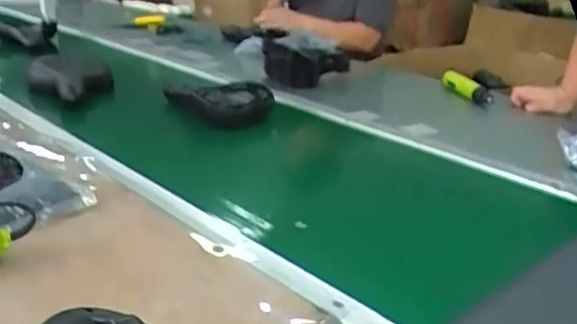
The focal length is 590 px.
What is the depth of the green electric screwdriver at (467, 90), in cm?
150.5
